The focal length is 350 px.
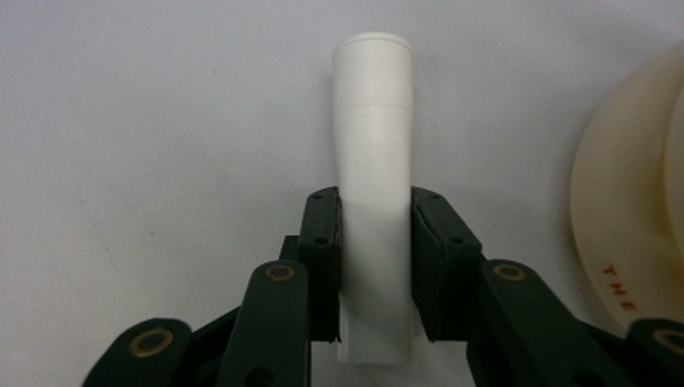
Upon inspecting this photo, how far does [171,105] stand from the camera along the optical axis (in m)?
0.123

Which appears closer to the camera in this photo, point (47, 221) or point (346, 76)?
point (346, 76)

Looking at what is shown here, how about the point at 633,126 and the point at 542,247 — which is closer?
the point at 633,126

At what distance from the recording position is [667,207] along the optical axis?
0.235ft

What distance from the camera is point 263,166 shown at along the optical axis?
0.118 meters

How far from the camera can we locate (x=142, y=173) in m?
0.120

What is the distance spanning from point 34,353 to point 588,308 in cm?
17.4

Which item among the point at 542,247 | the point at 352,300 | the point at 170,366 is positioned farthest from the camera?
the point at 542,247

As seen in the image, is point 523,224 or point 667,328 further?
point 523,224

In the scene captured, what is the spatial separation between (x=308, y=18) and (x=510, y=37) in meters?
0.071

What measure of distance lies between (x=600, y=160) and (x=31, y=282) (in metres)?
0.176

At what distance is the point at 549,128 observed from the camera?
11.4 cm

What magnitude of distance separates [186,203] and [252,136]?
0.104 ft

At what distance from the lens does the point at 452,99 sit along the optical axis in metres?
0.118

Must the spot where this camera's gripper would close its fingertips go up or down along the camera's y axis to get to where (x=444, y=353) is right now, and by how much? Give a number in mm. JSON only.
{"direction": "down", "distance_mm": 40}

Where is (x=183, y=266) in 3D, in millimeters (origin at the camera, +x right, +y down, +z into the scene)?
(-51, 24, 114)

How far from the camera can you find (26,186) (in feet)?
0.398

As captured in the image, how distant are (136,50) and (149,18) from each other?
0.044 ft

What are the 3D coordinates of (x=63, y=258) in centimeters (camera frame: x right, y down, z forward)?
(-9.3, 2.2, 11.6)

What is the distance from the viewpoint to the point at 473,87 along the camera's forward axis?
0.387 feet

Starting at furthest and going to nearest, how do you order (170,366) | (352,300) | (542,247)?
1. (542,247)
2. (352,300)
3. (170,366)

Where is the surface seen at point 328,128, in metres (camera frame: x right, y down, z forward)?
(-0.004, -0.022, 0.119)

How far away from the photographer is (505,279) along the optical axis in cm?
6.4

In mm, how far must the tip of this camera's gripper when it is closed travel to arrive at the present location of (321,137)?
32

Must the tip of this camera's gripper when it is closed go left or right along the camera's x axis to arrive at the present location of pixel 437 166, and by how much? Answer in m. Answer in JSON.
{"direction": "right", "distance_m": 0.023}

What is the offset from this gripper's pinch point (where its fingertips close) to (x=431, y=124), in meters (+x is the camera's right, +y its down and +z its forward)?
(0.021, -0.031, 0.004)
